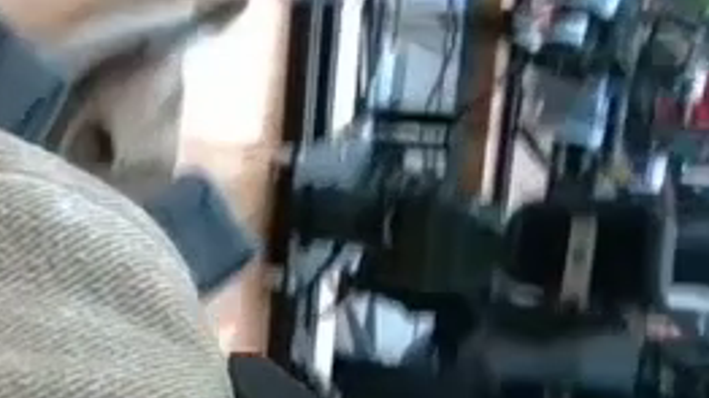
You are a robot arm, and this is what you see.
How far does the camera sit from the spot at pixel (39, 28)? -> Approximately 17.2 in
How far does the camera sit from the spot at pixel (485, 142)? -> Approximately 68.1 in
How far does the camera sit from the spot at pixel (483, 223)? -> Approximately 29.0 in
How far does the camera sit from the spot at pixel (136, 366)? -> Approximately 3.6 in
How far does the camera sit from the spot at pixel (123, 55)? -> Approximately 17.6 in
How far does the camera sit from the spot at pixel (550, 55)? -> Approximately 71.7 in
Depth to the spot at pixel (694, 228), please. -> Approximately 27.7 in
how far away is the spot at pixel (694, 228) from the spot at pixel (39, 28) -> Approximately 19.5 in
